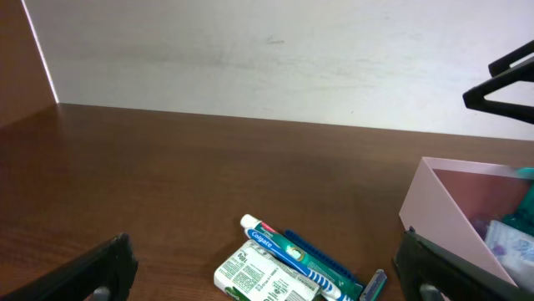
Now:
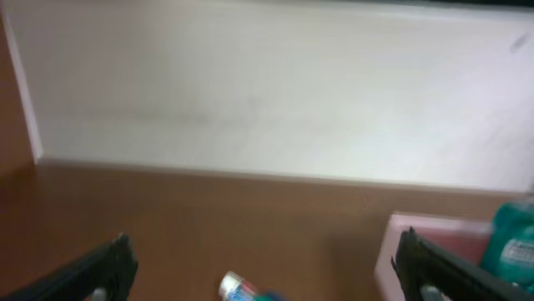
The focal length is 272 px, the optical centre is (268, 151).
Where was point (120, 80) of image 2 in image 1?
[130, 18]
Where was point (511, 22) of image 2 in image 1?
out of view
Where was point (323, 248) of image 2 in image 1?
[344, 192]
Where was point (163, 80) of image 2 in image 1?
[176, 18]
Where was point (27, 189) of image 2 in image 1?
[49, 132]
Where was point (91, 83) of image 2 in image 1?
[100, 22]
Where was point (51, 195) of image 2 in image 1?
[72, 138]
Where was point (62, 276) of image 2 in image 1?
on the gripper
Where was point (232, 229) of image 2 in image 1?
[251, 172]
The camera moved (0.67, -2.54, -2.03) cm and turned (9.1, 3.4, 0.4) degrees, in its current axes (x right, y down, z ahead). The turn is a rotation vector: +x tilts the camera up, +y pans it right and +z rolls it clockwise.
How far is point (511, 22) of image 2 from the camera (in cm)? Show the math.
Same point in image 1: out of view, so can't triangulate
Depth: about 52.6 cm
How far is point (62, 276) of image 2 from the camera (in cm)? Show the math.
Same point in image 1: it moves with the camera, so can't triangulate
Depth: about 6.5 cm
